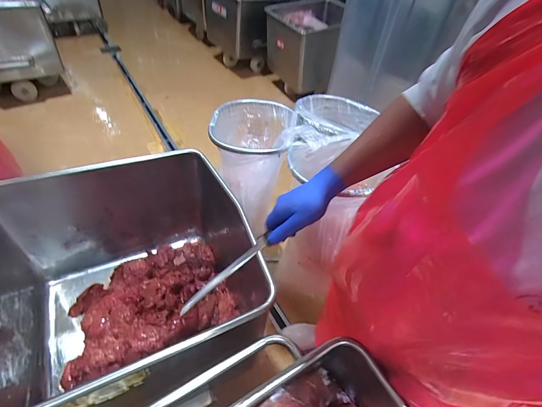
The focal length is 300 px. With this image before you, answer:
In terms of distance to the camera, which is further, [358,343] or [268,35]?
[268,35]

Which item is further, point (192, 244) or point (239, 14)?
point (239, 14)

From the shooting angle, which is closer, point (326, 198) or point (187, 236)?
point (326, 198)

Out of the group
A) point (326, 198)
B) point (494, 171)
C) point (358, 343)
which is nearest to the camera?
point (494, 171)

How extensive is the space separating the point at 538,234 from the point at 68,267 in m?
1.36

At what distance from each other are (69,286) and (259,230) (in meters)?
0.78

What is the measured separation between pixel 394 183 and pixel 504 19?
185mm

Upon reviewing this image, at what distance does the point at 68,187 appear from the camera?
3.145 feet

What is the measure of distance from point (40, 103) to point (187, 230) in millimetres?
1851

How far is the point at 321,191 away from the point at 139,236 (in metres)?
1.00

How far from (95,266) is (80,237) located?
0.518 ft

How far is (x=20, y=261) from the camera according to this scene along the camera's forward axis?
1.03m

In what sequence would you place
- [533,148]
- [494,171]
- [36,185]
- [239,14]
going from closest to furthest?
1. [533,148]
2. [494,171]
3. [36,185]
4. [239,14]

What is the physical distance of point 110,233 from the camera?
3.843ft

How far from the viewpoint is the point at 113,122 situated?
2.51m

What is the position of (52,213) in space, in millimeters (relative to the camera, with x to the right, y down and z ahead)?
(-728, 32, 995)

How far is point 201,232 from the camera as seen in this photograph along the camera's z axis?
1383 mm

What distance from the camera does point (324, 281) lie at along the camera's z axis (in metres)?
1.09

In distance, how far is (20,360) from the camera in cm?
84.5

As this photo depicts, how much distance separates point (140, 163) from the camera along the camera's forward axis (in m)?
1.00

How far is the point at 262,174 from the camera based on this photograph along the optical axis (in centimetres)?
103.7

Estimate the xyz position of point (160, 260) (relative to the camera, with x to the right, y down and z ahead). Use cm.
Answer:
(-47.3, 24.2, 128.1)

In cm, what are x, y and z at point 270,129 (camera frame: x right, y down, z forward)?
(-0.1, -28.9, 116.6)
